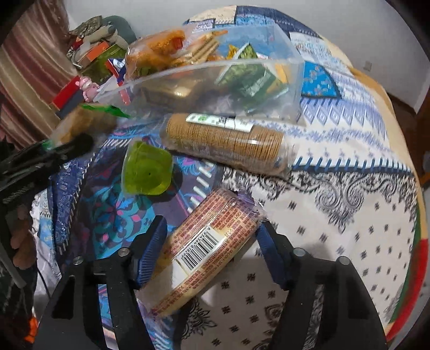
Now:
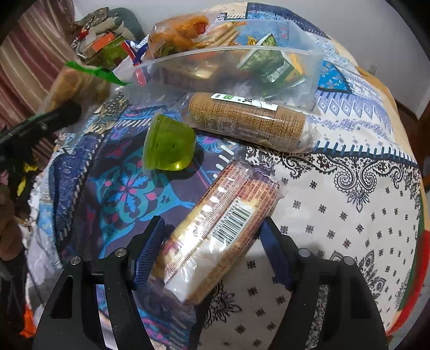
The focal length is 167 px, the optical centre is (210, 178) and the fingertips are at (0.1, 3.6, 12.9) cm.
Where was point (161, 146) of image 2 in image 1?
[138, 173]
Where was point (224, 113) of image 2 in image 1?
[198, 136]
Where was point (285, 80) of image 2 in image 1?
[267, 91]
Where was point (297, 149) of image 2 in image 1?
[274, 169]
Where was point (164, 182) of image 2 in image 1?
[147, 205]
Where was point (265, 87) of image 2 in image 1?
[246, 101]
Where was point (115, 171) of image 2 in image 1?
[105, 192]
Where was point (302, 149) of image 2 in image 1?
[279, 170]
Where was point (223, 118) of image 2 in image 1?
[198, 141]
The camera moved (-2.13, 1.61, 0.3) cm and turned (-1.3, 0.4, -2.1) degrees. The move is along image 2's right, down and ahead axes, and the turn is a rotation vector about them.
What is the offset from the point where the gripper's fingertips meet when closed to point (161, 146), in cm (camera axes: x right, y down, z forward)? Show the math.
Same point in image 1: (138, 173)
Lens distortion: too large to triangulate
Estimated depth ~ 12.5 cm
Right of the camera ~ -3.8 cm
Down from the camera ~ -2.6 cm
Offset = (right, down, depth) - fingertips = (-3.8, -2.6, 12.5) - (0.1, 3.6, 12.9) = (-3.9, -6.2, -0.4) cm
Between the fingers? no
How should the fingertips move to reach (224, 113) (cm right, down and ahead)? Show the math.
Same point in image 1: (198, 136)
Lens distortion: small
Corrected for the turn = (198, 136) rotated by (1.3, -0.4, 2.1) degrees = (198, 131)
Shift in x = 198 - 224 = -26 px
Pixels from centre = 198 - 210 = -12 px
Depth = (focal length * move right - pixels from centre * move ahead) / shift = (167 * (-2.13) - (-12) * 0.3) / (-26) = (-355.71 - (-3.6)) / (-26) = -352.11 / (-26) = 13.5 cm
Right of the camera ~ 1.2 cm
Down from the camera ~ -5.6 cm
Offset = (right, down, depth) - fingertips = (1.2, -5.6, 13.5) - (0.1, 3.6, 12.9) = (1.1, -9.2, 0.6) cm
Between the fingers? no
